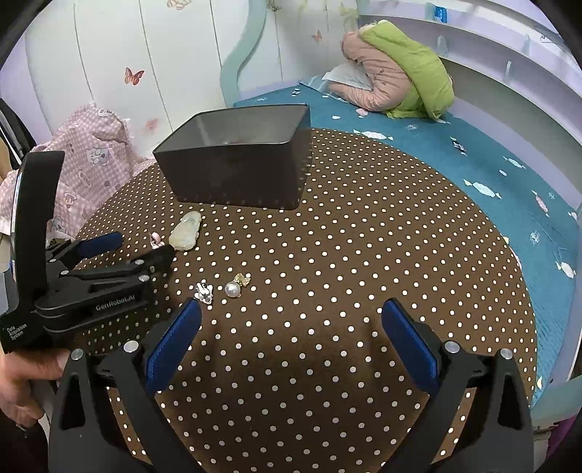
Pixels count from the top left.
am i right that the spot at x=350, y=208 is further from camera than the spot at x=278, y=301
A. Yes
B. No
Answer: A. Yes
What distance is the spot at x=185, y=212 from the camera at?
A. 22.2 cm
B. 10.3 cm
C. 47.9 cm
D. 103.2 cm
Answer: A. 22.2 cm
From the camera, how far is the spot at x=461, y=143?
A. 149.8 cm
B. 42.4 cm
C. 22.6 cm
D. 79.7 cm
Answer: D. 79.7 cm
